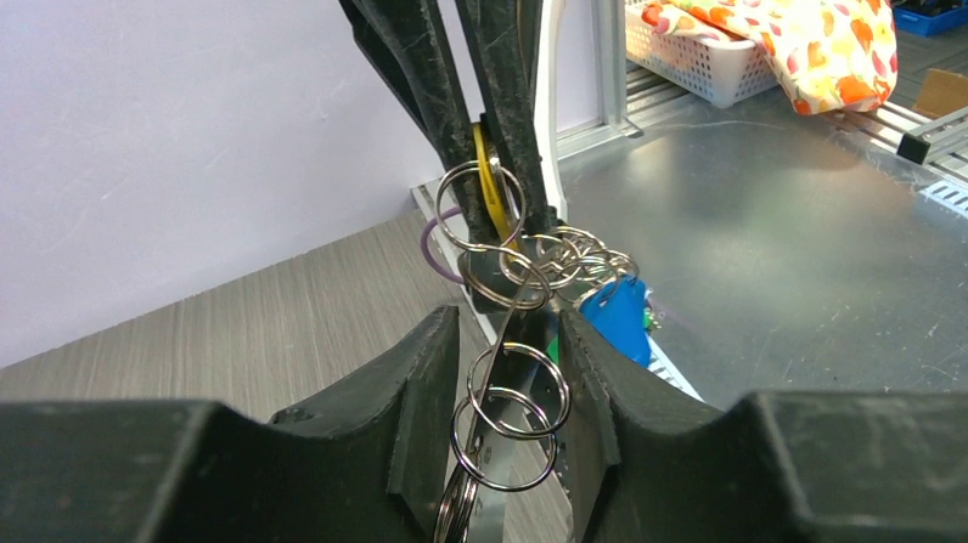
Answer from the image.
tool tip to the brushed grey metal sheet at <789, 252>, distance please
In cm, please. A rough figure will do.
45 centimeters.
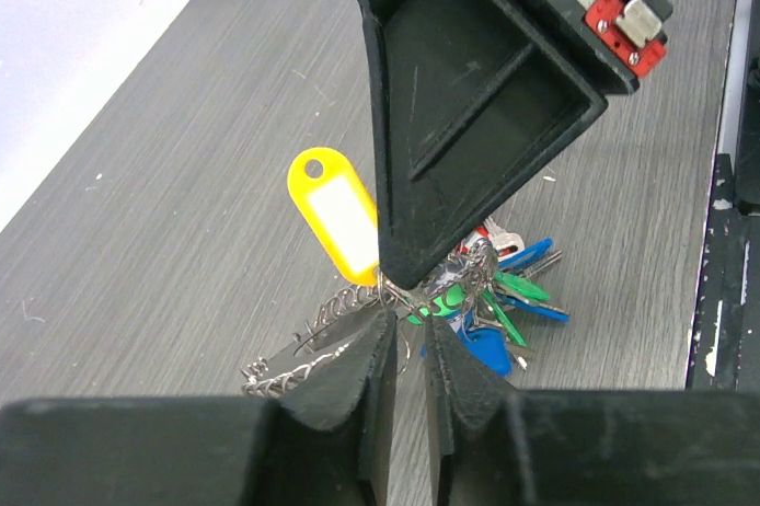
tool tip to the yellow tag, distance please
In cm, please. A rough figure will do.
4 centimeters.
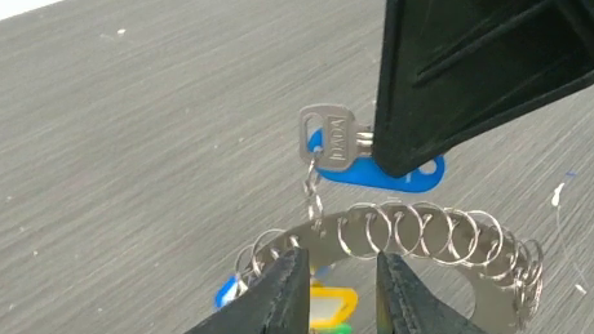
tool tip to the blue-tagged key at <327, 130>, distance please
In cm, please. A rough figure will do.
6 centimeters.
